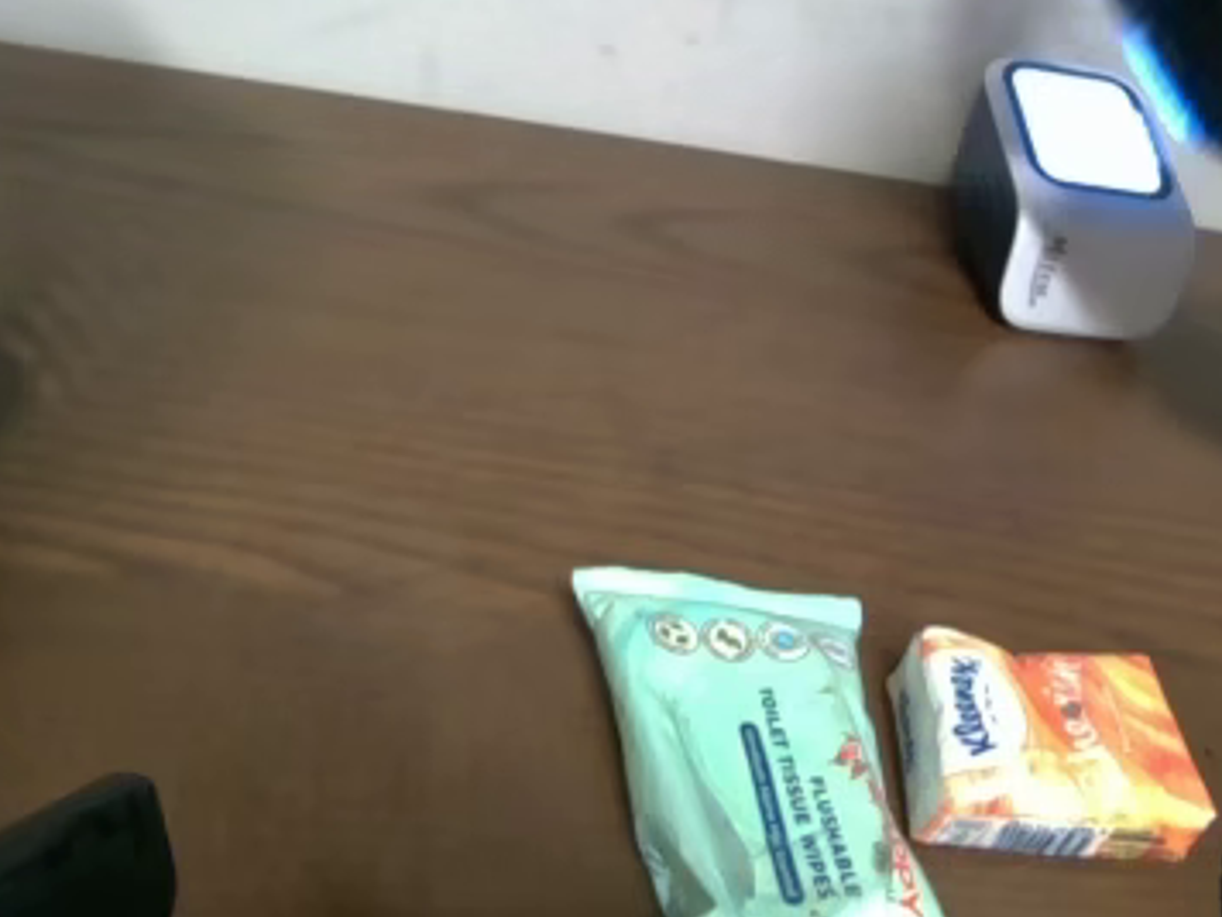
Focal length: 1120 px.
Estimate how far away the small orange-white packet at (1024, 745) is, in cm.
28.4
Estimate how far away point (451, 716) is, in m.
0.290
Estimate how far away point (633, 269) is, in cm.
48.5
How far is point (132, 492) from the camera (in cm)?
32.9
